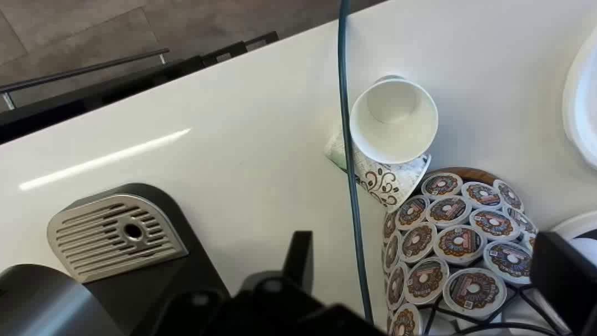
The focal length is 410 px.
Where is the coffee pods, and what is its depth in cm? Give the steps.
Location: (458, 245)
Endpoints: (440, 256), (477, 233)
Span in pixels = √((477 - 440)² + (256 - 233)²) = 44 px
True span ≈ 4.4 cm
Distance = focal length × true span / span in pixels = 410 × 4.4 / 44 = 41.0 cm
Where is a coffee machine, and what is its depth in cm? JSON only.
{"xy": [64, 322], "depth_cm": 36.5}
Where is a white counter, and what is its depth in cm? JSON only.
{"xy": [253, 161], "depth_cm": 56.1}
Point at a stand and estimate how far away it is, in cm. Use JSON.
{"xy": [464, 174], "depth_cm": 51.9}
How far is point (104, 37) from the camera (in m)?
1.52
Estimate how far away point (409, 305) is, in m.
0.37
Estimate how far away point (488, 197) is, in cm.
46.4
